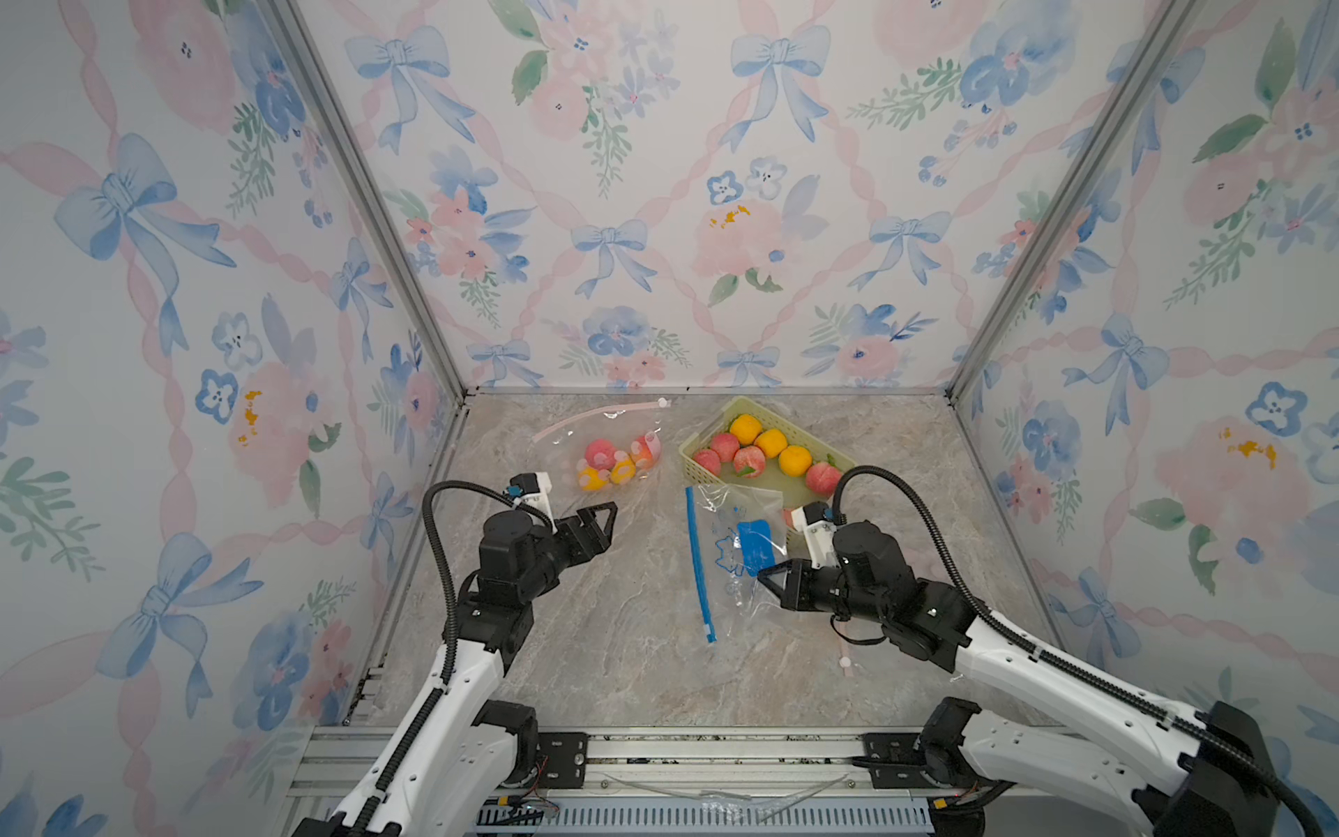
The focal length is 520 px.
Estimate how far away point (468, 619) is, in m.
0.578
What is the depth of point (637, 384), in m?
1.252
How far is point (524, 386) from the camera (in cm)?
125.2
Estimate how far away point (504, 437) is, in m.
1.142
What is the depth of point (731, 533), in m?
0.769
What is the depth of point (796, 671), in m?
0.839
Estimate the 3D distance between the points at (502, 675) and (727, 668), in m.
0.400
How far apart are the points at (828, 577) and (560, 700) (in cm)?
46.2
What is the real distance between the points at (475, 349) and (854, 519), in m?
0.890
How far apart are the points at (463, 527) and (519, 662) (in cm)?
29.4
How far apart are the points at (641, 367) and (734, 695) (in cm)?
72.0
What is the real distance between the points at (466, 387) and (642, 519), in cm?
57.6
